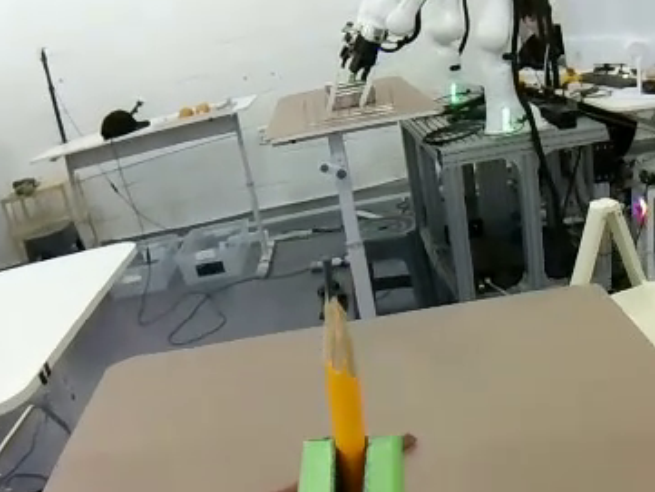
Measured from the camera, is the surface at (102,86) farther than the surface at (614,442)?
Yes.

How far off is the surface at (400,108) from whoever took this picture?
Approximately 7.4 ft.

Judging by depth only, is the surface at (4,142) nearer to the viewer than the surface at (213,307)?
No.

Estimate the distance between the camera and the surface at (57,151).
Approximately 10.2 ft.

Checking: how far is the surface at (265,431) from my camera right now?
Approximately 1.9 ft.

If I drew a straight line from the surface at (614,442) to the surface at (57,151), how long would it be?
Approximately 10.3 ft.

